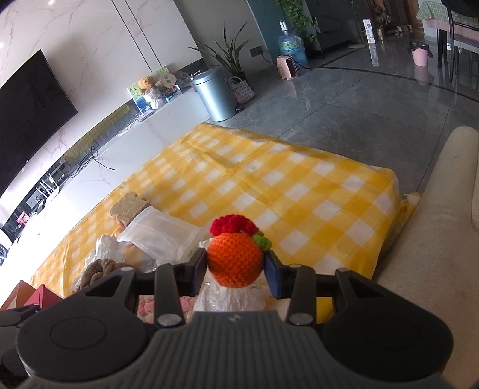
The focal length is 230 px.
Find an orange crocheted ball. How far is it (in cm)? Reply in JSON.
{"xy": [235, 259], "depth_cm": 12.4}
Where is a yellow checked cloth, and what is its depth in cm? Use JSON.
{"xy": [326, 209], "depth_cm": 27.5}
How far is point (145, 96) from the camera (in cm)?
154.1
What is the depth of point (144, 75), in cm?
154.3
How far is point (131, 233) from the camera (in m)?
0.313
